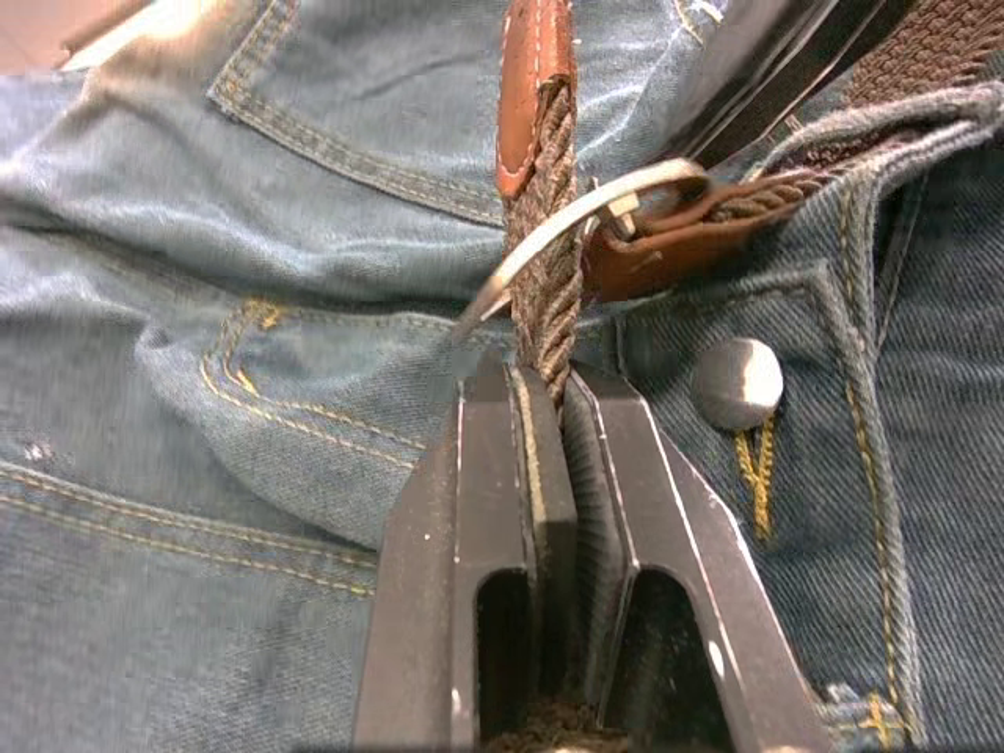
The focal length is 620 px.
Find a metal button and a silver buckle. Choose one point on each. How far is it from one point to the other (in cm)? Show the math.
Metal button: pixel (739, 381), depth: about 9.2 cm
Silver buckle: pixel (628, 189), depth: about 8.8 cm
Difference across the image: about 3.3 cm
Depth difference = 9.2 - 8.8 = 0.4 cm
Straight-line distance = sqrt(difference across the image^2 + depth difference^2) = sqrt(3.3^2 + 0.4^2) = 3.3 cm
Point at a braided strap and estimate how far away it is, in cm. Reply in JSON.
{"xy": [546, 267], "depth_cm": 8.6}
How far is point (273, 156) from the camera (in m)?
0.222
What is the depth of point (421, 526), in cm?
6.1
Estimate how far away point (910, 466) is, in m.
0.087
